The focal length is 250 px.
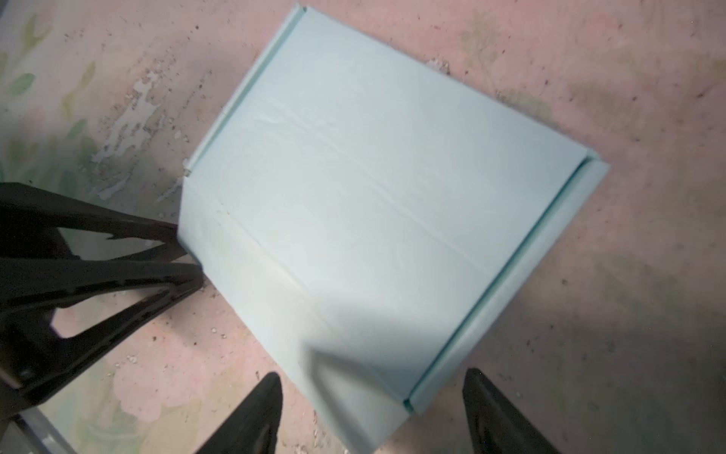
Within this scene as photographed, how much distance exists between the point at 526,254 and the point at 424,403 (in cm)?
5.9

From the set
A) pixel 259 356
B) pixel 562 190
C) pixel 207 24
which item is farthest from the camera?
pixel 207 24

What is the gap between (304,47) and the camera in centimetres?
12.6

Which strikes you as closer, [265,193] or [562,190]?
[562,190]

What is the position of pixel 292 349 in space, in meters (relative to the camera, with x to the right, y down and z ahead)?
(-0.033, 0.046, 0.111)

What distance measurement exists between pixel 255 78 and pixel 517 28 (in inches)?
5.67

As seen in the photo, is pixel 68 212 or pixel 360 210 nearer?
pixel 360 210

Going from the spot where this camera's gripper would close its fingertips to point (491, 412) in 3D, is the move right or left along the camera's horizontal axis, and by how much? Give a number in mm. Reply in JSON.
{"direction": "right", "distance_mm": 36}

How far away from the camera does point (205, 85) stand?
0.202m

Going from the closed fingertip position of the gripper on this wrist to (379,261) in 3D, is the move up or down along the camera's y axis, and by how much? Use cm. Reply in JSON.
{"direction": "up", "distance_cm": 4.2}

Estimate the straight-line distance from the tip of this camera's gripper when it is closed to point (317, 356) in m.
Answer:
0.023

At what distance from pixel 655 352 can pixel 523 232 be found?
0.082 metres

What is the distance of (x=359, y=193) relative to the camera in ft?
0.345

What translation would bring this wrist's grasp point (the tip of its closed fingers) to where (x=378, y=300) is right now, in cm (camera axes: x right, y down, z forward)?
(0.4, -2.9, 0.1)

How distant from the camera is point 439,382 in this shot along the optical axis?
3.42 inches

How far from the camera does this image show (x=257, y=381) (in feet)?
0.490

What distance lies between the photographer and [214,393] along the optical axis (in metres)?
0.156

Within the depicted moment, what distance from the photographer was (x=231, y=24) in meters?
0.205

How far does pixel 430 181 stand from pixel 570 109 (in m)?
0.091

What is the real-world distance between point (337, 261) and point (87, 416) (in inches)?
9.09

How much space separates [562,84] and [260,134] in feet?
0.506

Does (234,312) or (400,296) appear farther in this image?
(234,312)

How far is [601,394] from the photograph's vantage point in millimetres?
107

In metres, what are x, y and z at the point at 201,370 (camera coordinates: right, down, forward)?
(-0.106, 0.078, 0.161)

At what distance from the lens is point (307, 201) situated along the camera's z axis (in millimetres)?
111

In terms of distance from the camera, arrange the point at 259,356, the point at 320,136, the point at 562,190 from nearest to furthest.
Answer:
the point at 562,190 < the point at 320,136 < the point at 259,356

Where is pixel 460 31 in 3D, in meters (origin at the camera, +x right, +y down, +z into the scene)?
(0.054, -0.113, 0.150)
